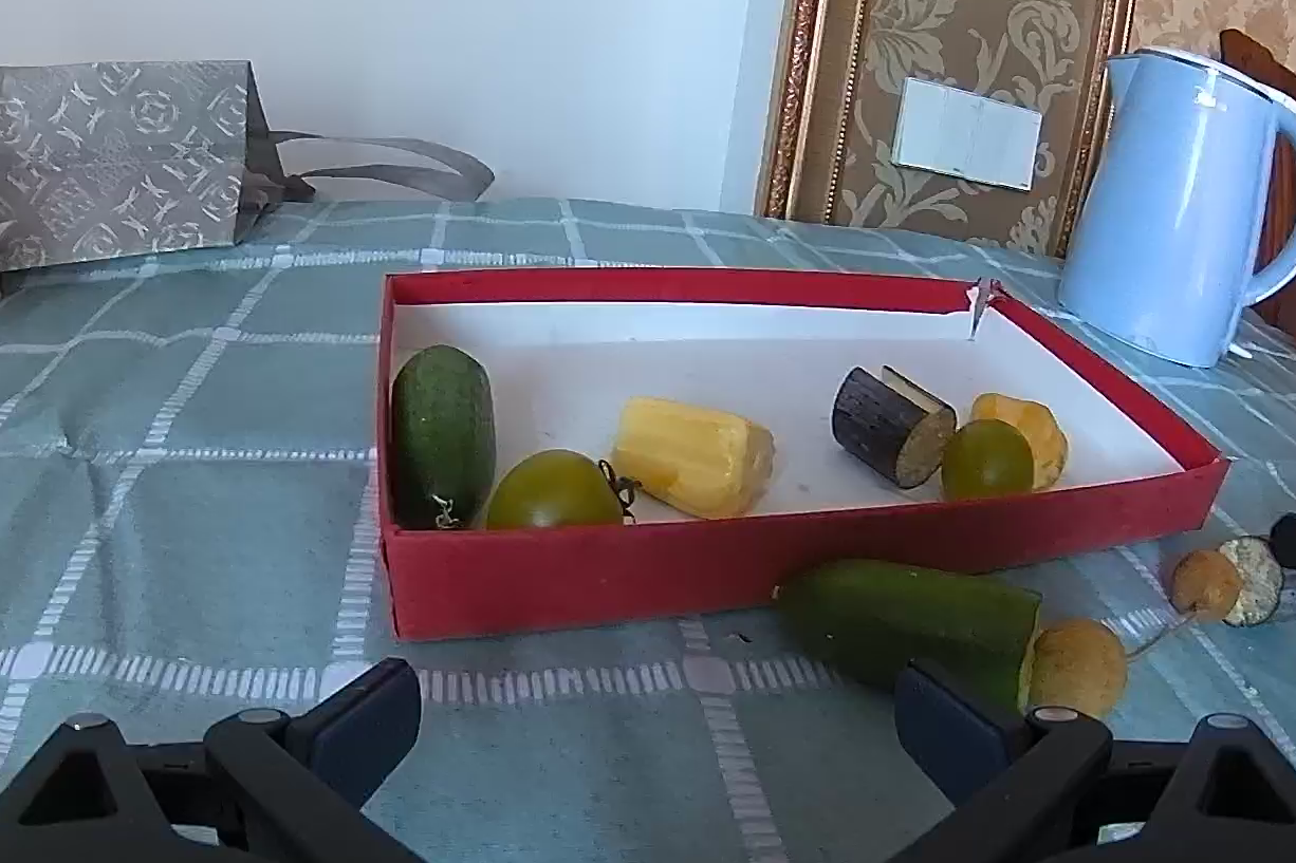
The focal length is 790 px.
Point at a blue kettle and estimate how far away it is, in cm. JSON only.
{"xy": [1187, 199], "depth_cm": 46.0}
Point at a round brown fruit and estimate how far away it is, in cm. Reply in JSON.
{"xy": [1076, 669], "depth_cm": 18.0}
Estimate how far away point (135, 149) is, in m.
0.375
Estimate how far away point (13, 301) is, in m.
0.344
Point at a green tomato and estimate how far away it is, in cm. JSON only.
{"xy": [555, 491], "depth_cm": 19.7}
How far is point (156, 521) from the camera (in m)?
0.210
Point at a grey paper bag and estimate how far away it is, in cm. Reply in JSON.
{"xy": [88, 156], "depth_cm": 36.2}
